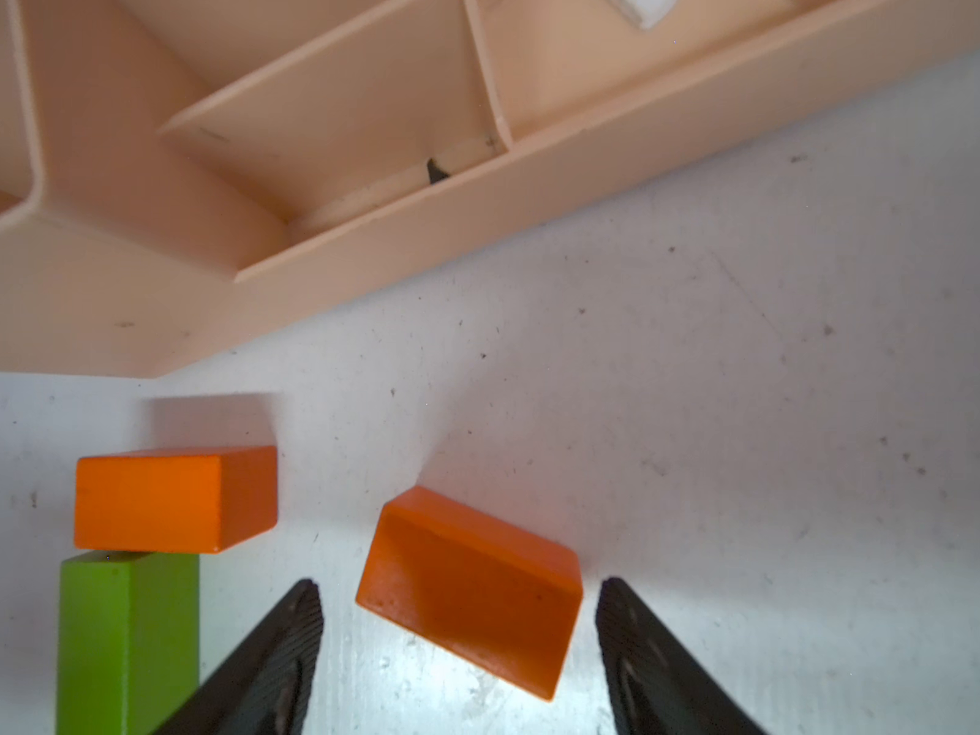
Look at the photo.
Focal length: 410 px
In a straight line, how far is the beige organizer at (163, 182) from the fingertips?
11.9 centimetres
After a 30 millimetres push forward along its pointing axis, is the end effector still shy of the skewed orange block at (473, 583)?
no
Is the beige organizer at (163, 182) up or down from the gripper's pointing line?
up
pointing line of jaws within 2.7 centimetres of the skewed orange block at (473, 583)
yes
